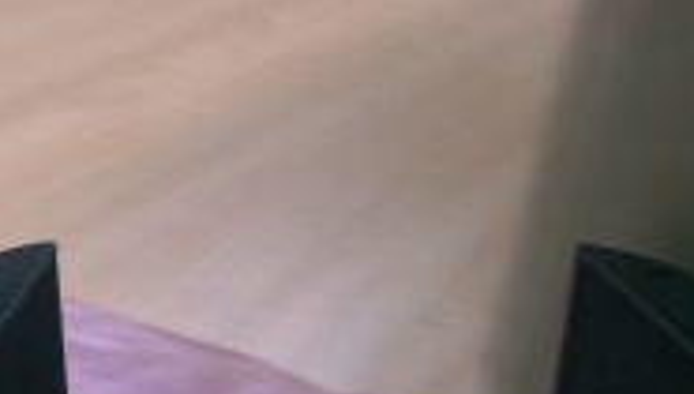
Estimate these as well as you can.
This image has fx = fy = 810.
[request] Which is closest to the camera between the point at (x=144, y=69) and the point at (x=24, y=185)? Answer in a sentence.
[reply] The nearer one is the point at (x=24, y=185).
[request] Which lies at the greater depth: the point at (x=407, y=365) or the point at (x=193, y=208)? Answer in a sentence.
[reply] I think the point at (x=193, y=208).
[request] Which is farther out, the point at (x=414, y=302) or the point at (x=200, y=106)? Tell me briefly.
[reply] Probably the point at (x=200, y=106).
[request] What's the as-the-crow-flies distance from the point at (x=24, y=185) to the point at (x=414, y=302)? Give it in millimetres. Tell me briefly.
[reply] About 105 mm, straight-line.
[request] Could you tell me how far apart the point at (x=275, y=197) and the point at (x=200, y=106) really are? Give it in millimetres. Answer in a sentence.
[reply] That's roughly 44 mm.
